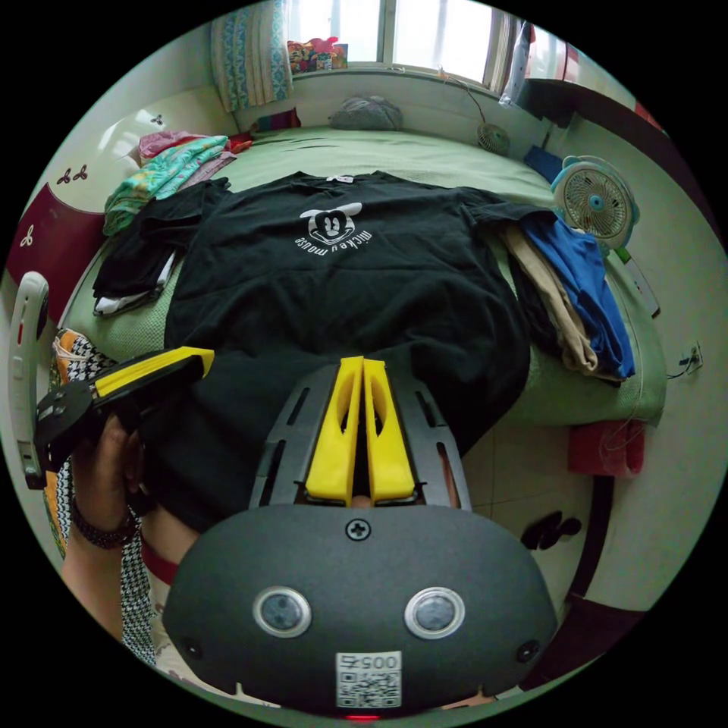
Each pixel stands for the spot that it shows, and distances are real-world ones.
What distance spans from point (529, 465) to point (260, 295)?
99.9cm

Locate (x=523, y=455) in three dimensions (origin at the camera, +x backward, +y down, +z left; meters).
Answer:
(-0.649, 0.340, -0.617)

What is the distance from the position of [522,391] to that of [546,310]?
0.118 meters

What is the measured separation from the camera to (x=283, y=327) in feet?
0.809

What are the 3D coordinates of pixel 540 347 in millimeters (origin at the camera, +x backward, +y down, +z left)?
(-232, -28, -240)

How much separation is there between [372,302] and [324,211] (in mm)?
219

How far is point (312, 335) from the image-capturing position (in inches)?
9.56

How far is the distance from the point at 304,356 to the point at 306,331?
33 mm

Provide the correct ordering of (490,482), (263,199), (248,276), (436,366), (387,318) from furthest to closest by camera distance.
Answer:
(490,482) → (263,199) → (248,276) → (387,318) → (436,366)

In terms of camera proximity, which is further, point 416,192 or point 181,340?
point 416,192

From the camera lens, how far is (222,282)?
0.279m

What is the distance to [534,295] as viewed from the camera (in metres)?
0.238

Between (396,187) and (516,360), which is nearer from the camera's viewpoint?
(516,360)

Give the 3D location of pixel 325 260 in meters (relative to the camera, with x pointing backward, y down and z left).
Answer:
(-0.280, -0.156, 0.058)

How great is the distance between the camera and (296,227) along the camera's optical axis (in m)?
0.308

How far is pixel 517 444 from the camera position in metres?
0.665

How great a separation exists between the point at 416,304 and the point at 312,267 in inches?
6.11

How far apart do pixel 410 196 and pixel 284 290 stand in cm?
31.6

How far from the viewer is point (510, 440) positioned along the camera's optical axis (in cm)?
67.5

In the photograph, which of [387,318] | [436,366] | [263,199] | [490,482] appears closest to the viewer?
[436,366]

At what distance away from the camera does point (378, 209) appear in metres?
0.323

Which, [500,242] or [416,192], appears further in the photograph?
[416,192]

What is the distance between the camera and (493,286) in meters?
0.254
